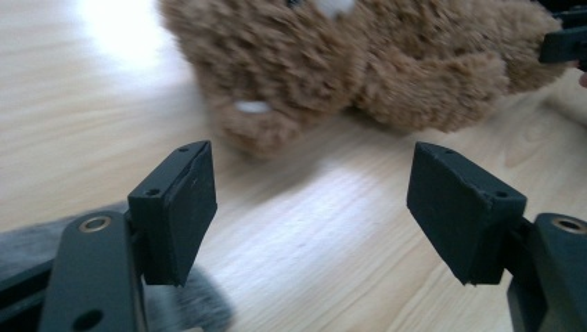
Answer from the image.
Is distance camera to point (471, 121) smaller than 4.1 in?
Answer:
Nope.
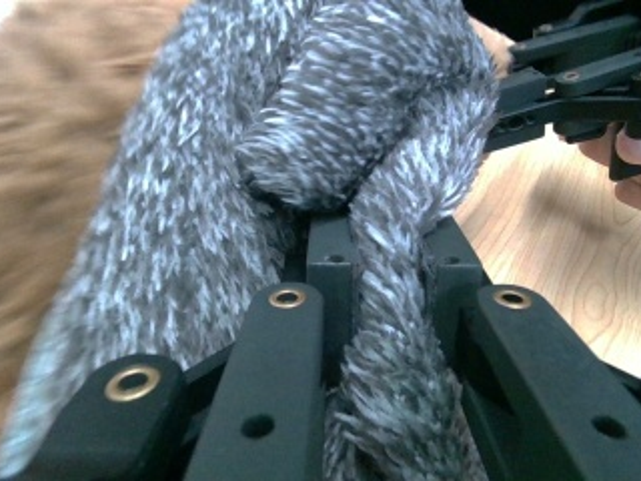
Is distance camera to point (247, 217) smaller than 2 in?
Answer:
Nope.
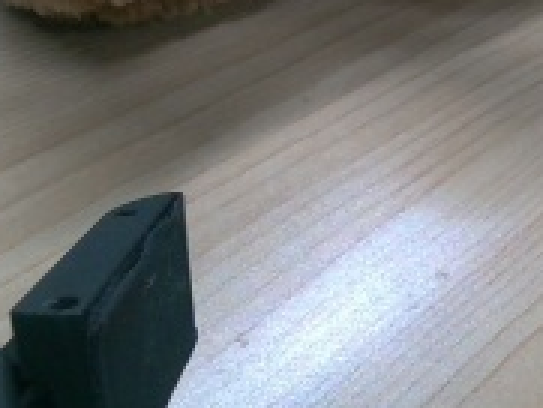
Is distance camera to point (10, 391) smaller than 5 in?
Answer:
Yep.
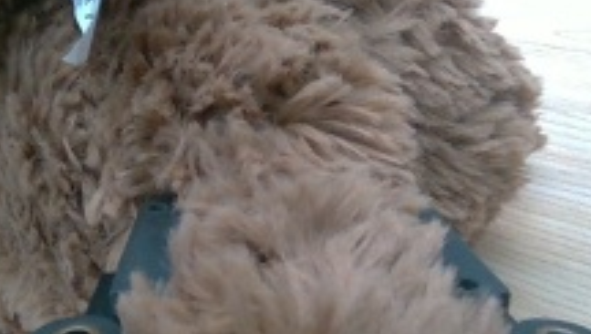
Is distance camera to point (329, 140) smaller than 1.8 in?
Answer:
Nope.
